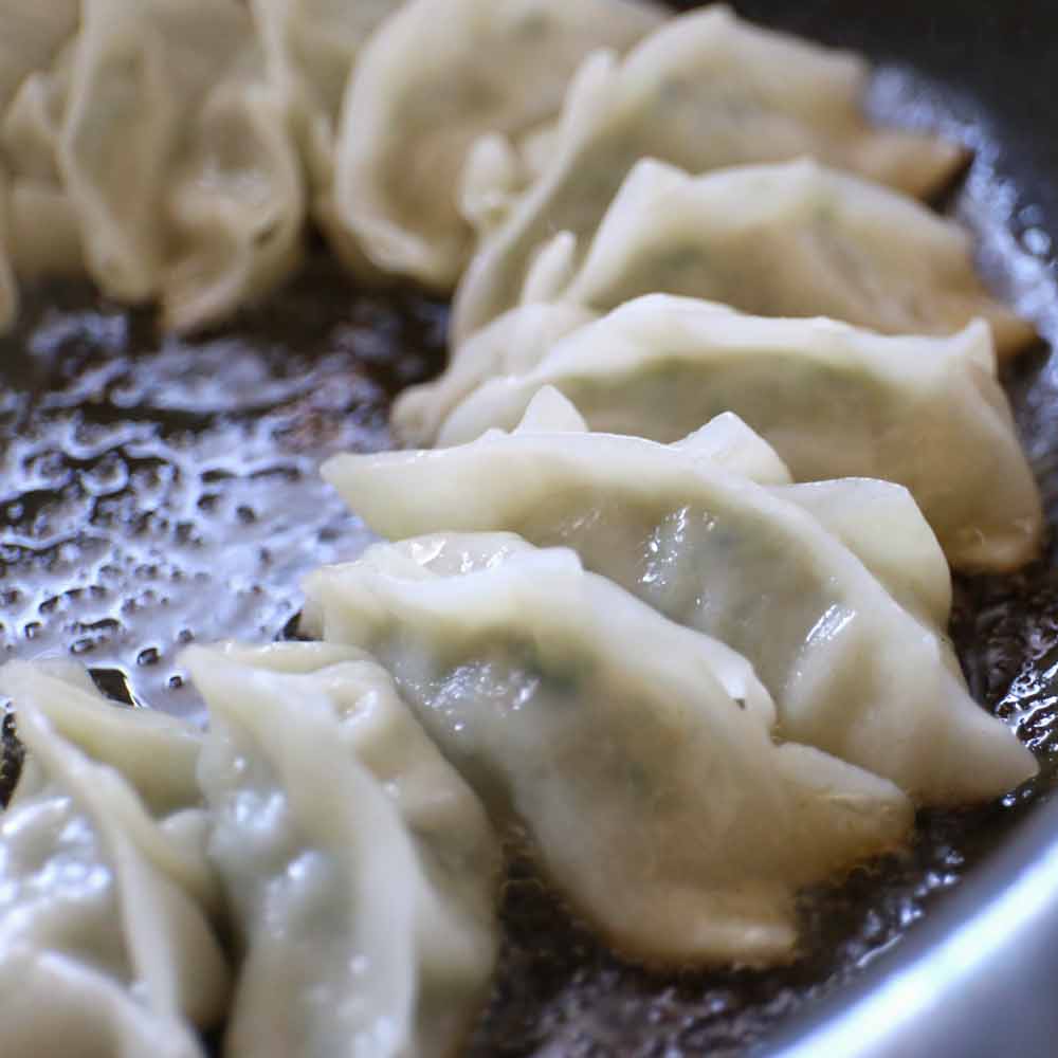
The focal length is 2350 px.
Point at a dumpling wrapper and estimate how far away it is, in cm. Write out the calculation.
Position in the image: (733, 576)
Opposite edges: (339, 457), (1034, 762)
Size in the image = √((1034 − 339)² + (762 − 457)²) = 759 px
True size ≈ 8.0 cm
Distance = focal length × true size / size in the image = 2350 × 8.0 / 759 = 24.8 cm
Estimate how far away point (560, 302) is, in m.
0.294
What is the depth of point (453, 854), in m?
0.232
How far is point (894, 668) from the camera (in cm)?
24.0
